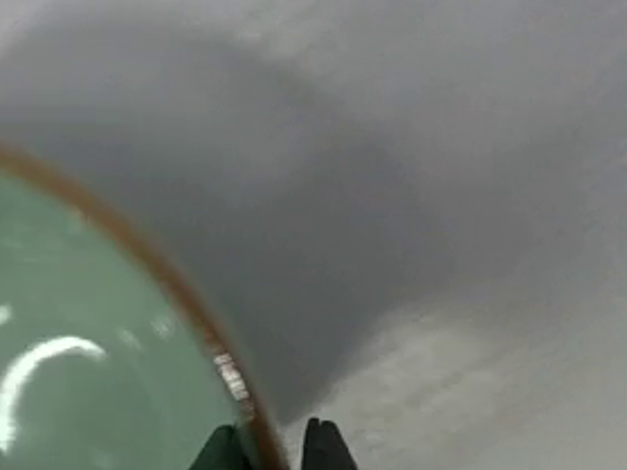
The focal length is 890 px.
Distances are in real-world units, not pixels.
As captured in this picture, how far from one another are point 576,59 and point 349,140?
0.04 m

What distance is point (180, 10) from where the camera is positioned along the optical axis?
16.2 cm

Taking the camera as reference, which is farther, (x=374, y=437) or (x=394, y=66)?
(x=374, y=437)

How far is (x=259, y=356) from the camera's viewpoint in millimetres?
179

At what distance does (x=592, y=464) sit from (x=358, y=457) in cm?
4.7

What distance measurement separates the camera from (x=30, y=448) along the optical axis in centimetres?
18.0

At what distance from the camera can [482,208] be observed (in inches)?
6.38

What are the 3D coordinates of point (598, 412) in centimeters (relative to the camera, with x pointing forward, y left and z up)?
(17.0, -5.6, -3.5)

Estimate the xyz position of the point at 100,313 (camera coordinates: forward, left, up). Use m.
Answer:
(0.173, 0.042, -0.016)

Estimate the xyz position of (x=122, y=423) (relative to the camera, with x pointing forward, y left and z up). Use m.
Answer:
(0.177, 0.039, -0.038)

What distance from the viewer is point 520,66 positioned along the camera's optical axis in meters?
0.15

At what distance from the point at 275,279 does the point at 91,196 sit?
0.04 metres

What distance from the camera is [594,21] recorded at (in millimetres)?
150

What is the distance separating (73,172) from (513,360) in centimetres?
9.3

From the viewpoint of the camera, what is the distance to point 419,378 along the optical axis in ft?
0.57

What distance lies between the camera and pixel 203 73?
0.539 feet

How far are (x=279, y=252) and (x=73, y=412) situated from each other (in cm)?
5.4

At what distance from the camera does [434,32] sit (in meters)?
0.15

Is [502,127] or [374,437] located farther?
[374,437]

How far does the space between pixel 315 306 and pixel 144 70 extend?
0.178 feet
